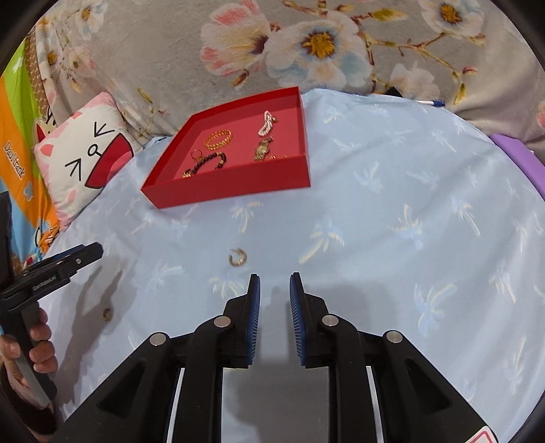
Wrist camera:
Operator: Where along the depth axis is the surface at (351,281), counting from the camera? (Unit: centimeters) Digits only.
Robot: 16
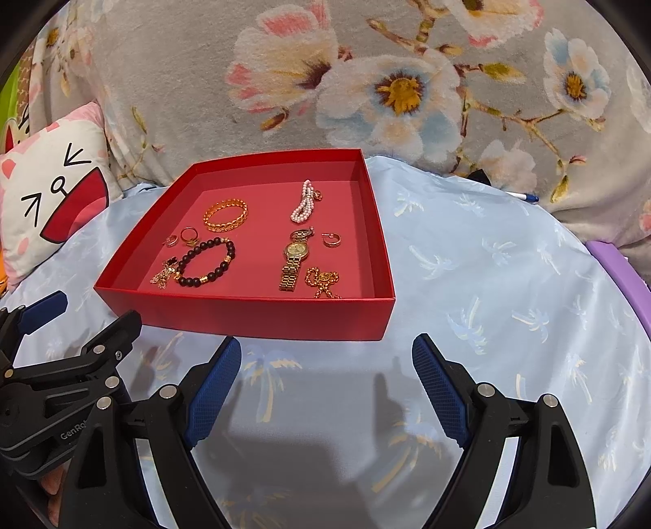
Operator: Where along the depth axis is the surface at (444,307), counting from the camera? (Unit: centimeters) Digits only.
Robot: 19
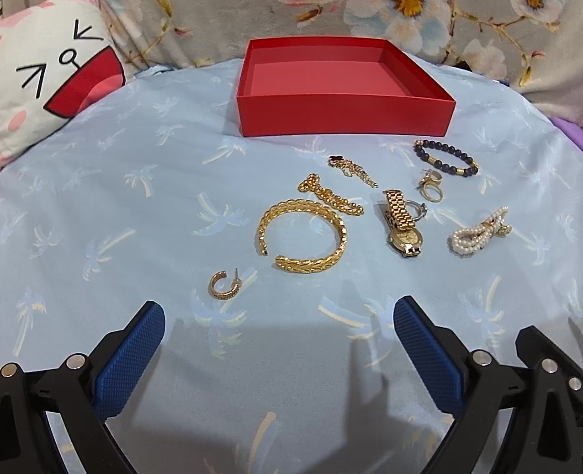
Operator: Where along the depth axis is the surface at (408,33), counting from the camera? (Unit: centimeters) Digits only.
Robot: 42
